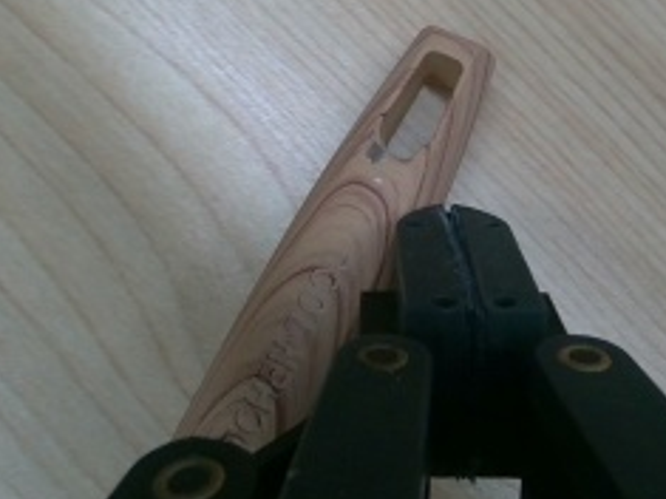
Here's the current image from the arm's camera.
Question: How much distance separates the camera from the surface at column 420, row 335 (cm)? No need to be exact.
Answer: 8 centimetres

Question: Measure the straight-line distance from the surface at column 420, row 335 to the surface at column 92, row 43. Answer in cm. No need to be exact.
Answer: 9 centimetres

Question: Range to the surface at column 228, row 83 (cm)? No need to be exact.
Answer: 12 centimetres

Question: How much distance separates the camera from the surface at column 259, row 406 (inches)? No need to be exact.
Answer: 3 inches

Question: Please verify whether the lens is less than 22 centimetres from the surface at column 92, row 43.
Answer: Yes

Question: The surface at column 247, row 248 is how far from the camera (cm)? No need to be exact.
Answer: 12 centimetres

